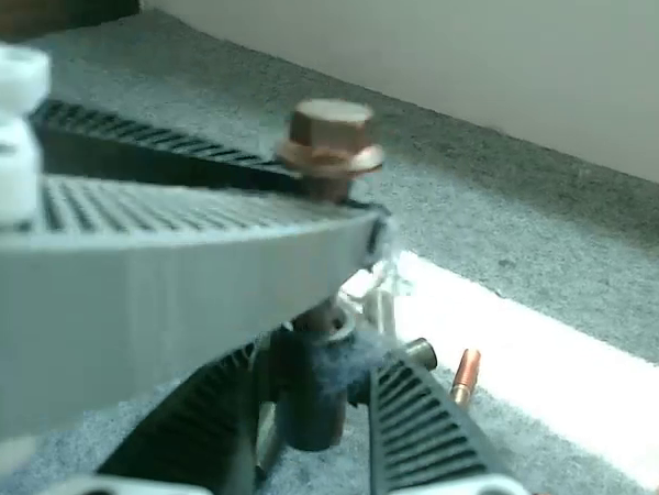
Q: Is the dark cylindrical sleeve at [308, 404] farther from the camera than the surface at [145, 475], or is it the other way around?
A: The farther one is the dark cylindrical sleeve at [308, 404].
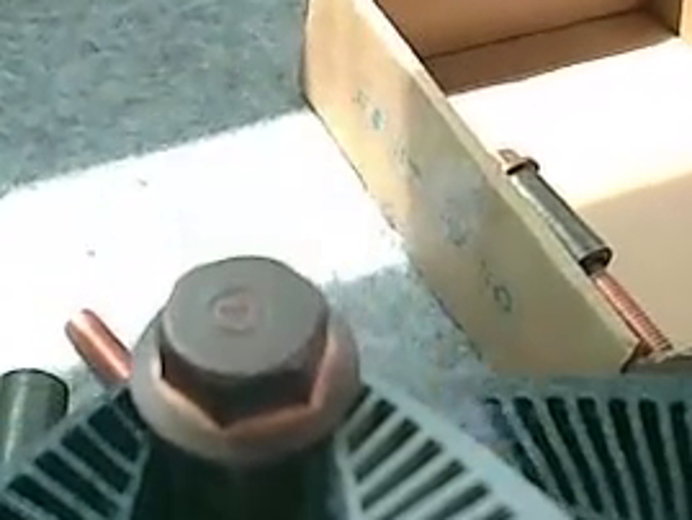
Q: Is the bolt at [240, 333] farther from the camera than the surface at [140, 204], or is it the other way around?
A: The farther one is the surface at [140, 204].
